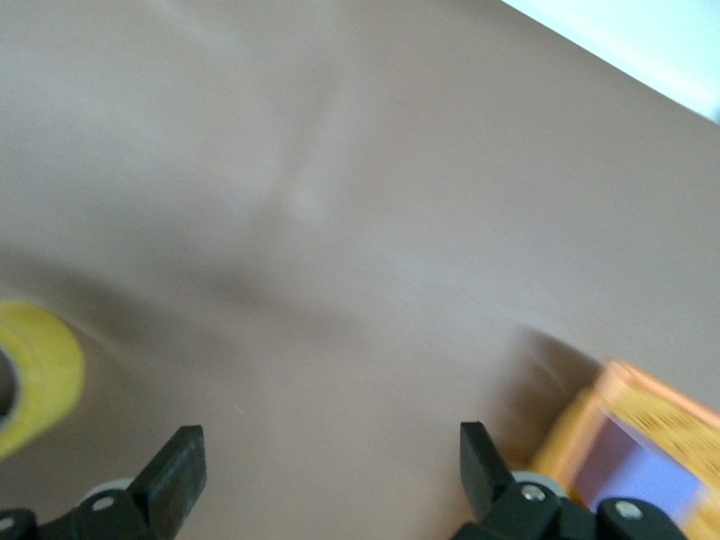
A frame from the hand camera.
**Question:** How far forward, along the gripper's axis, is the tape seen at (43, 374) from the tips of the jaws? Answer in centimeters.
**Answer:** about 12.8 centimeters

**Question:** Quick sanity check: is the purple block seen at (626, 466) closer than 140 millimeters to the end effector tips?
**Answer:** no

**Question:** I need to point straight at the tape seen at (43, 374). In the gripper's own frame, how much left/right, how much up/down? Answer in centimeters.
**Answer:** left 20.4 centimeters / down 2.4 centimeters

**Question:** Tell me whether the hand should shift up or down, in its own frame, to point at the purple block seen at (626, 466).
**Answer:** down

